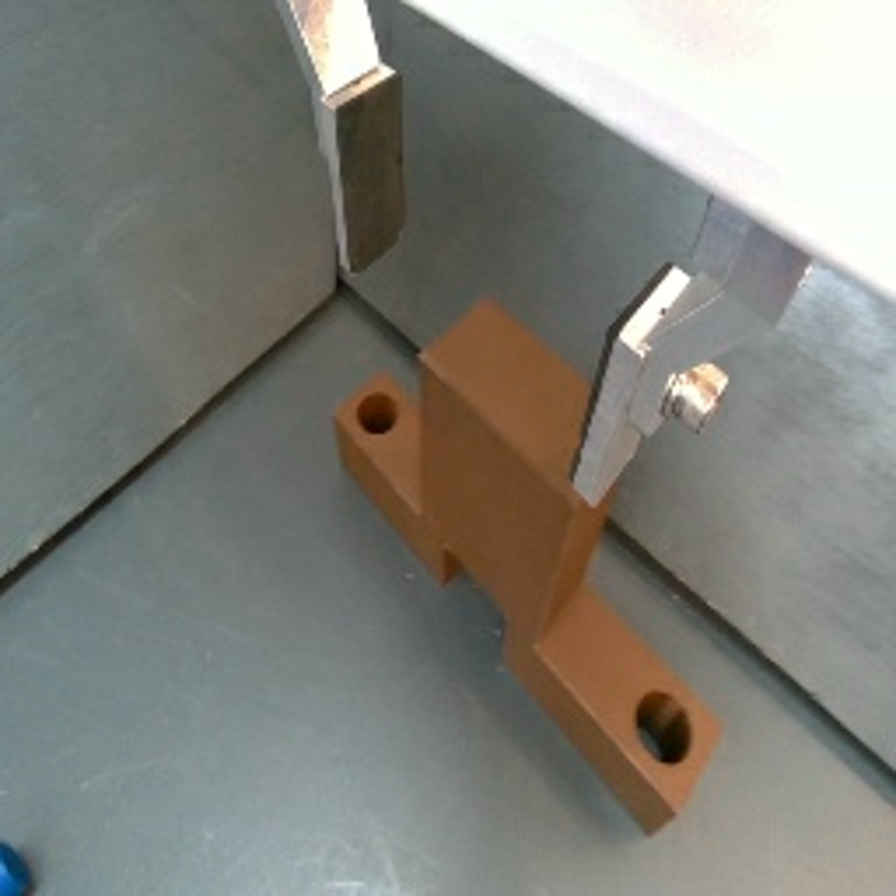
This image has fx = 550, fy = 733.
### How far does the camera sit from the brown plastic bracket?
Roughly 180 millimeters.

